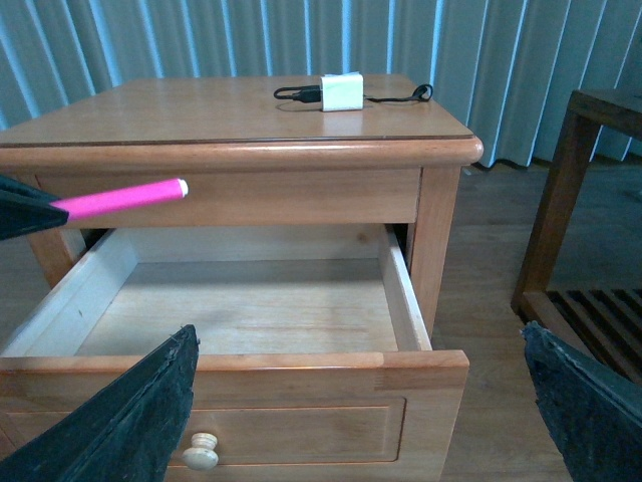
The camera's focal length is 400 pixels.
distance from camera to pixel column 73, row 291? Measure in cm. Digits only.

40.3

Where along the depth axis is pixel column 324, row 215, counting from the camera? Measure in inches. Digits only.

15.9

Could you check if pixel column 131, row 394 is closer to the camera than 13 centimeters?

yes

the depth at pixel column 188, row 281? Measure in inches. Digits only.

20.1

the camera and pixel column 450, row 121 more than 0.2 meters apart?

yes

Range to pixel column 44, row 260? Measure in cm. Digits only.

43.7

